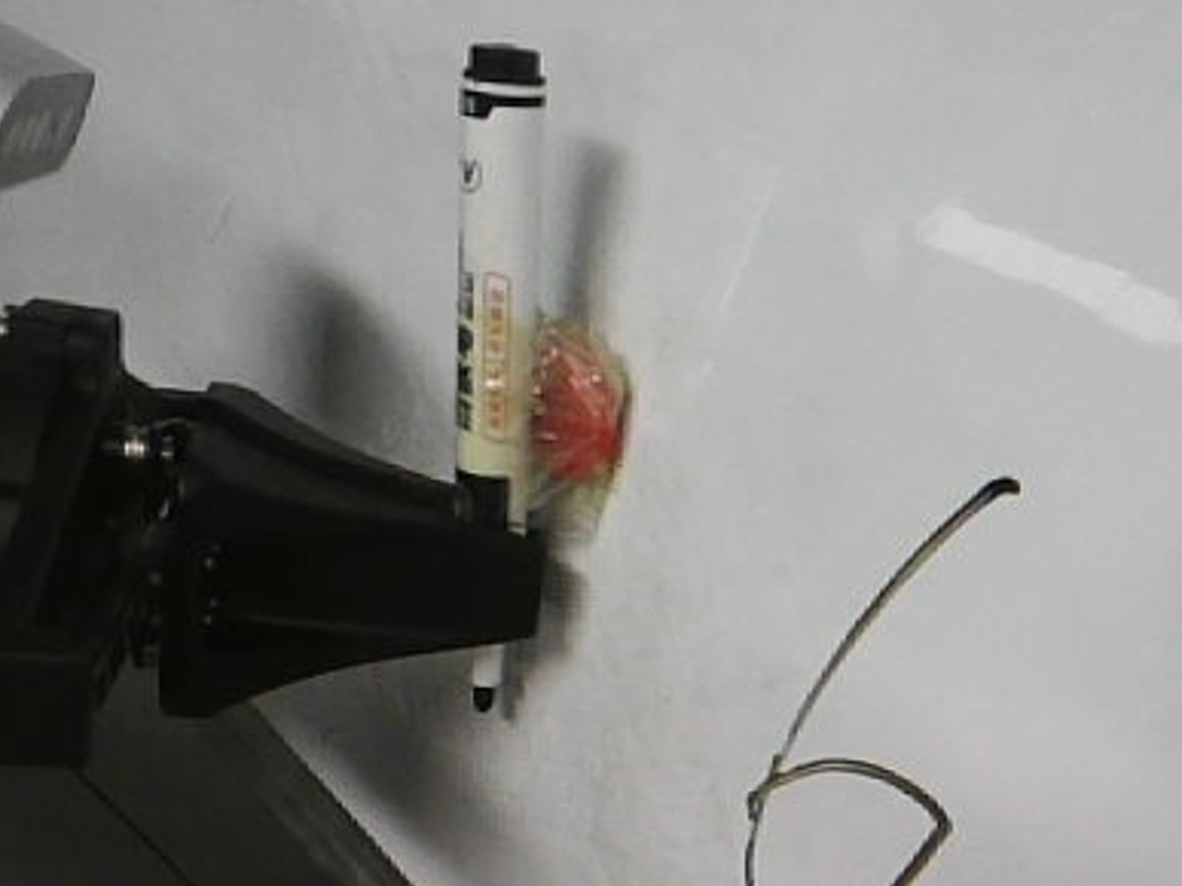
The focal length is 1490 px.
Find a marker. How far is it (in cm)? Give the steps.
Pixel: (499, 80)
Opposite edges: (495, 523), (504, 47)
Span in the image = √((504 − 495)² + (523 − 47)²) = 476 px
Actual span ≈ 9.0 cm
Distance = focal length × actual span ÷ span in the image = 1490 × 9.0 ÷ 476 = 28.2 cm
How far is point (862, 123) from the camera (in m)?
0.26
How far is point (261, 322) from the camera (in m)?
0.44
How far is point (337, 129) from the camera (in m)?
0.41
